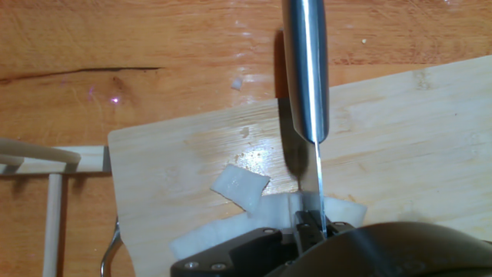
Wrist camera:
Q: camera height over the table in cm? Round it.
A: 27
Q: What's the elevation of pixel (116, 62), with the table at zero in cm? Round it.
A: 0
